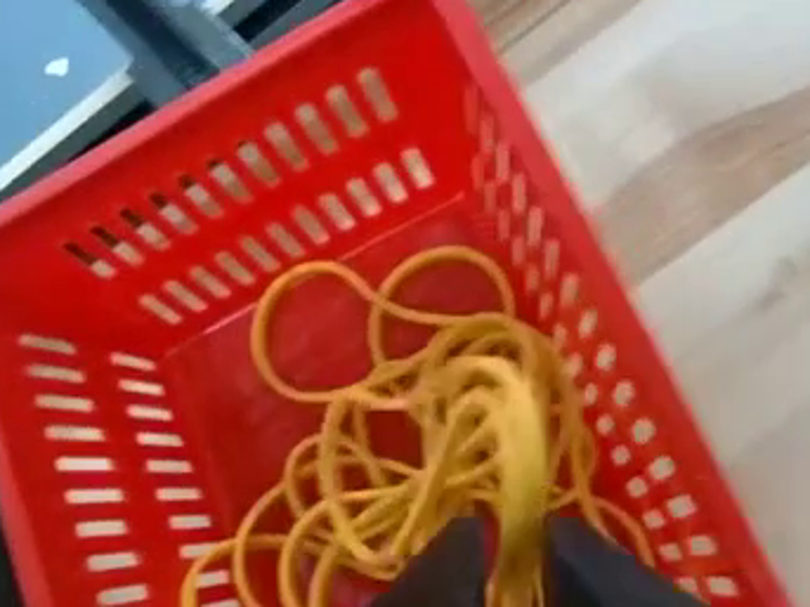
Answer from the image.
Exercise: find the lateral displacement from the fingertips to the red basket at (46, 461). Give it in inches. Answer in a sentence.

For the fingers to line up with the red basket at (46, 461), the hand should shift 3.4 inches left.

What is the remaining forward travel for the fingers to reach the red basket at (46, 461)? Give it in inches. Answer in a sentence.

The fingertips would draw even with the red basket at (46, 461) after a forward move of 1.4 inches.

